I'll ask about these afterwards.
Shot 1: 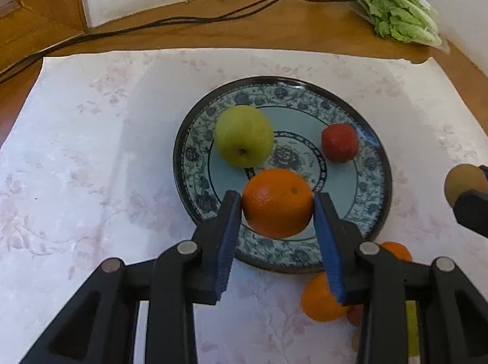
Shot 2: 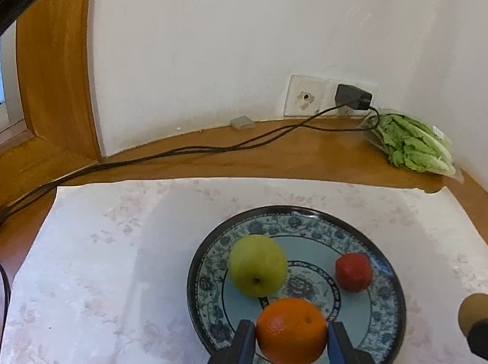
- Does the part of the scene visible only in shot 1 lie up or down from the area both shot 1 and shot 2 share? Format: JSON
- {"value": "down"}
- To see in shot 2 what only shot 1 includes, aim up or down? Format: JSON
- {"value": "down"}
